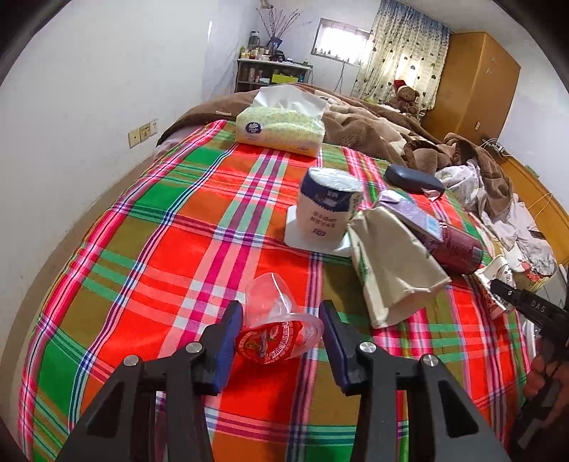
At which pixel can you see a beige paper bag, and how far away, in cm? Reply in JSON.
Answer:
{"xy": [389, 264], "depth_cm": 15.8}

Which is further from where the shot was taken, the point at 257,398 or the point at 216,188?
the point at 216,188

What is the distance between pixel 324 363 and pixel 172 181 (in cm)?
23.1

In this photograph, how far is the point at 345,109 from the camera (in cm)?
74.2

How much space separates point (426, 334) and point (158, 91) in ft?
4.832

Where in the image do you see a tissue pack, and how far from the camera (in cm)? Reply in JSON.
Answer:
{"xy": [280, 128], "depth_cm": 29.4}

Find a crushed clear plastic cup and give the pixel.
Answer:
[276, 325]

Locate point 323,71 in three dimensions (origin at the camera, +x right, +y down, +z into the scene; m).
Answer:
(0.460, -2.012, 1.836)

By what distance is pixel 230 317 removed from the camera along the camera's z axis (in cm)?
10.2

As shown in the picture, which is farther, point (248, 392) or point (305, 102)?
point (305, 102)

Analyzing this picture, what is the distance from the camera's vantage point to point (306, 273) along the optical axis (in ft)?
0.557

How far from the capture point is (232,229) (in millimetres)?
187

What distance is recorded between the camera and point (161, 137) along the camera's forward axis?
17.72 inches

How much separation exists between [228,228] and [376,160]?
0.342 m

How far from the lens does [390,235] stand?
15.8 cm

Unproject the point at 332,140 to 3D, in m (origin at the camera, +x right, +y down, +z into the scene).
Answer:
(0.116, -0.253, 0.453)

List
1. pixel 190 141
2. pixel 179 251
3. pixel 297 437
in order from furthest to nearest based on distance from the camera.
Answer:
pixel 190 141
pixel 179 251
pixel 297 437

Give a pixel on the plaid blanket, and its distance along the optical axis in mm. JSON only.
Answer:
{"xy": [171, 256], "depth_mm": 156}

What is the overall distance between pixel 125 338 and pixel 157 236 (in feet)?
0.297

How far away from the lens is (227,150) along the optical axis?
297 mm

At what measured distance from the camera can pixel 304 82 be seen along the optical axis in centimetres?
175.9

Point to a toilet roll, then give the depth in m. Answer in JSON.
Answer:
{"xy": [329, 208], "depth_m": 0.162}
